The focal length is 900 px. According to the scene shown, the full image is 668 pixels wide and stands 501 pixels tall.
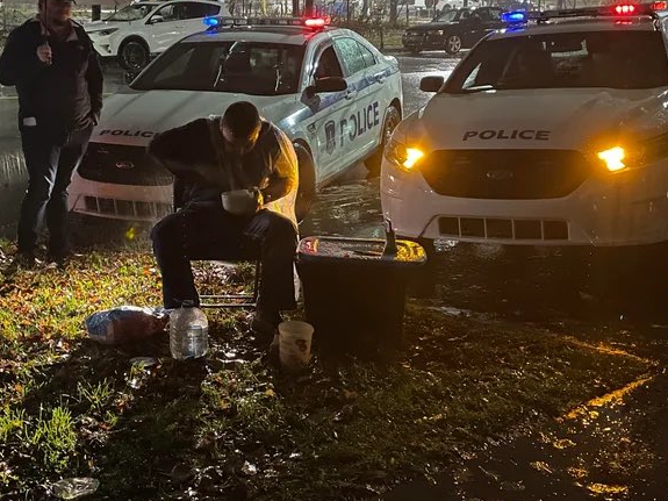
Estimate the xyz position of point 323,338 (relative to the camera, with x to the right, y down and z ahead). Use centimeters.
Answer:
(-6, 47, 493)

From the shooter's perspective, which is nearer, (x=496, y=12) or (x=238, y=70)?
(x=238, y=70)

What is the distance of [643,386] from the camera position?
4.68 m

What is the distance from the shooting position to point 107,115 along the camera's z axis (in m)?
7.59

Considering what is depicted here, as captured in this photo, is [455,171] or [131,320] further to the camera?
[455,171]

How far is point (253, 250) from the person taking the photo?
514cm

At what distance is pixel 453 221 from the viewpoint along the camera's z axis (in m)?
5.98

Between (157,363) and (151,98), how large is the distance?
12.3 feet

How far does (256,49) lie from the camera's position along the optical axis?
8.47 meters

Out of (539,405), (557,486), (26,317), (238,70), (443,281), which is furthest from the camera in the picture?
(238,70)

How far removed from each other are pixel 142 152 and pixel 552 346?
3.65 m

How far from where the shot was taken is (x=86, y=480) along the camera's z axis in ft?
11.8

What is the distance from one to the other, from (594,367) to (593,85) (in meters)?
2.62

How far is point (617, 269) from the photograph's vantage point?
21.8 ft

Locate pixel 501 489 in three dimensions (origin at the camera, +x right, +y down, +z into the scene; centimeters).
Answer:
(65, 94, 367)

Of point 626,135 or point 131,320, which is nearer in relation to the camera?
point 131,320

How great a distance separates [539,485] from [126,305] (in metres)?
2.98

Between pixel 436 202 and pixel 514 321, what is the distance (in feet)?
3.01

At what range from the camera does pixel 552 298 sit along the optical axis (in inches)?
241

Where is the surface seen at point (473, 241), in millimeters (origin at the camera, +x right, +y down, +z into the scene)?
(905, -66, 5982)

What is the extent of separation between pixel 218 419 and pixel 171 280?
3.78 feet

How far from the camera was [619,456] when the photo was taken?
3964mm

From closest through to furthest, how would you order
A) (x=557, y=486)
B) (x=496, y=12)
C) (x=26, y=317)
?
1. (x=557, y=486)
2. (x=26, y=317)
3. (x=496, y=12)
